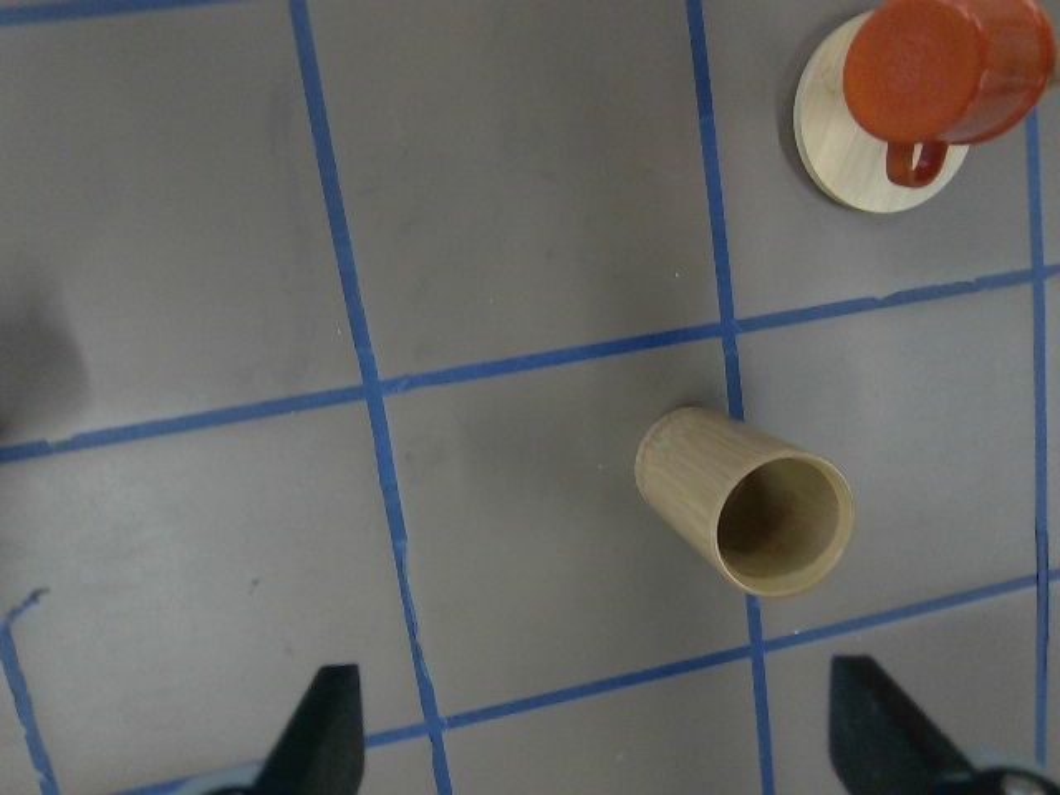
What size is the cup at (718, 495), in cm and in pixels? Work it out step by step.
True size ≈ 14.2 cm
Edge pixels: (636, 459), (842, 550)
Apparent size = √((842 - 636)² + (550 - 459)²) = 225 px
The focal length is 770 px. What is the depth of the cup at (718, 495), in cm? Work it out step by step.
Depth = focal length × true size / apparent size = 770 × 14.2 / 225 = 48.6 cm
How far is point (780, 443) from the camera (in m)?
0.425
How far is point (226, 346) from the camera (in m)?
0.463
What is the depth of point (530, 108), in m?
0.471
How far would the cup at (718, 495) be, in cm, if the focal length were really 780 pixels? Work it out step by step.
Depth = focal length × true size / apparent size = 780 × 14.2 / 225 = 49.2 cm
